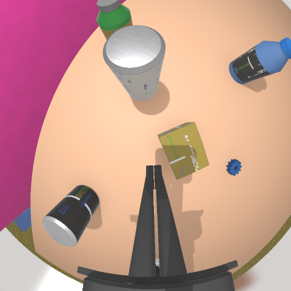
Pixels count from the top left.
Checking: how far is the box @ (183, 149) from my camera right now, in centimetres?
18.5 centimetres
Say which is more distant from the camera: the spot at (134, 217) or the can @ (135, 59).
the spot at (134, 217)
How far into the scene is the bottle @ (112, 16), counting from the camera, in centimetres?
11.2 centimetres
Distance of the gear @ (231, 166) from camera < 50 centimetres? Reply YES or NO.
YES
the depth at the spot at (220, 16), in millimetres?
170 millimetres
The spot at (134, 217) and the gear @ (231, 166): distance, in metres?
0.233 metres
